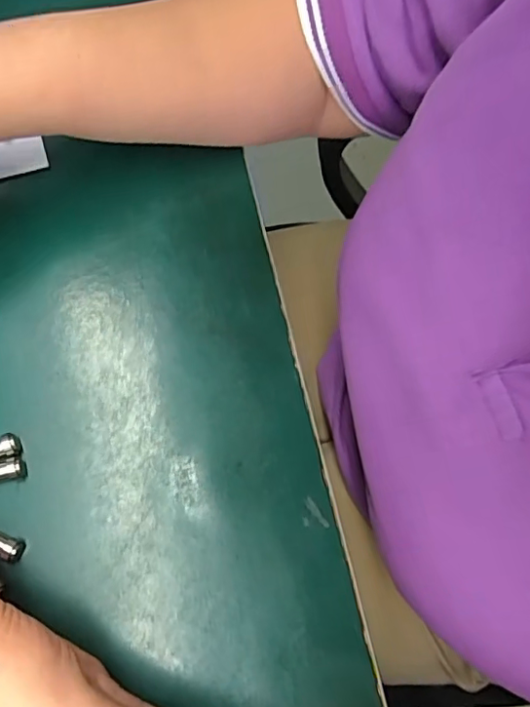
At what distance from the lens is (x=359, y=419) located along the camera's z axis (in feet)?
0.946

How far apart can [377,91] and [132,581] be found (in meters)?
0.274

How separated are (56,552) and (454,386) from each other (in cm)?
19.6

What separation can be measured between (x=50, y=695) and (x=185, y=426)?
13.3 centimetres

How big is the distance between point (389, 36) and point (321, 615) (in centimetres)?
27.4

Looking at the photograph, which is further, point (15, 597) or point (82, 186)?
point (82, 186)

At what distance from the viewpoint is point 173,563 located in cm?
25.1

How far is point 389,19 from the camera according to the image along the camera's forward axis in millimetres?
276

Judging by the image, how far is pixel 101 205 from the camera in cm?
30.3

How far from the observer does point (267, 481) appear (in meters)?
0.268

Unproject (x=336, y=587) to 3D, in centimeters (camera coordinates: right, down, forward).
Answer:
(3.3, 11.3, 26.0)

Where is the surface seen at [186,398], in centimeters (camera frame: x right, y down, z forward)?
(-4.2, 2.4, 27.5)

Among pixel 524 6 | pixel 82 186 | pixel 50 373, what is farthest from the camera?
pixel 82 186

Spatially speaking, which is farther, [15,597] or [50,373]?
[50,373]

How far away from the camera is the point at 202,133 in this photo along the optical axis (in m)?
0.303

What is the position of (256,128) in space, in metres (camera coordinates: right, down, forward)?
(-0.008, -0.123, 0.317)

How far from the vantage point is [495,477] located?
8.77 inches

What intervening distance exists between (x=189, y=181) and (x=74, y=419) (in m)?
0.148

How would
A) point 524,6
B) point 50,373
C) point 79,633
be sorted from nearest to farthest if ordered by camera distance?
point 524,6, point 79,633, point 50,373

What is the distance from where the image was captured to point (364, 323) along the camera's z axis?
0.908 feet

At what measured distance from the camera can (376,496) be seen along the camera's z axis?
0.281 meters

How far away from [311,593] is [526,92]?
0.219 m
